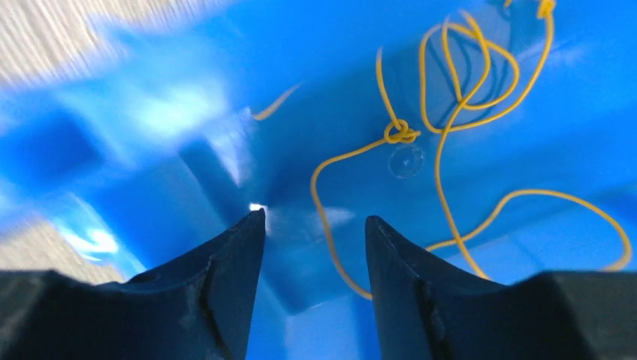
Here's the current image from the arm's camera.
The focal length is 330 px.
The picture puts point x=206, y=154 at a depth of 6 inches.
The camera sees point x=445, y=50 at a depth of 5 inches.
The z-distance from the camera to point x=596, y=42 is 5 inches.
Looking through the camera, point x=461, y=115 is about 6 inches away.
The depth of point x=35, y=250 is 7 inches.
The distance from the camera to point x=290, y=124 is 6 inches.
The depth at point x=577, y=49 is 5 inches.
